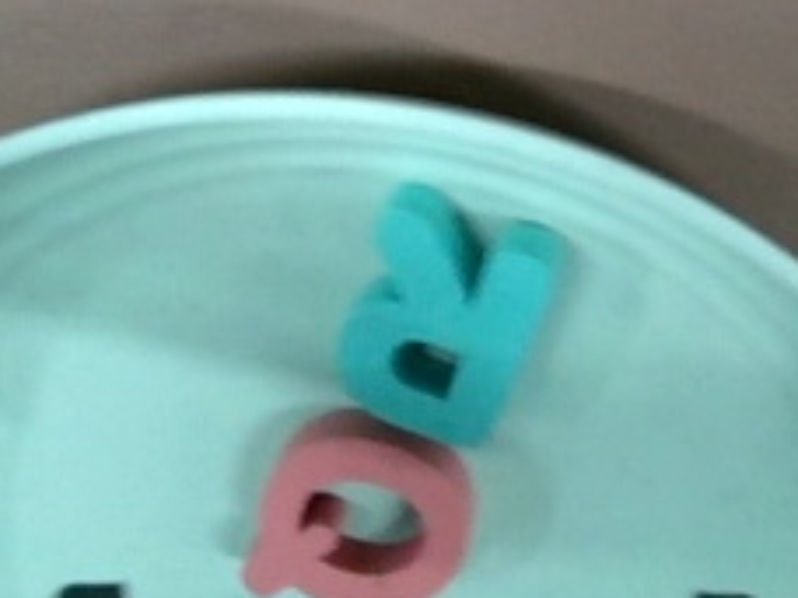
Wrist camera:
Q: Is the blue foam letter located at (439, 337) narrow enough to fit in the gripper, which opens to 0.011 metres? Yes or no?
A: no
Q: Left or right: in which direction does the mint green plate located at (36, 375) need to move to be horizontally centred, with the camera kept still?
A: right
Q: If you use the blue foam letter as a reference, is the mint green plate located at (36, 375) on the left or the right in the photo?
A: left
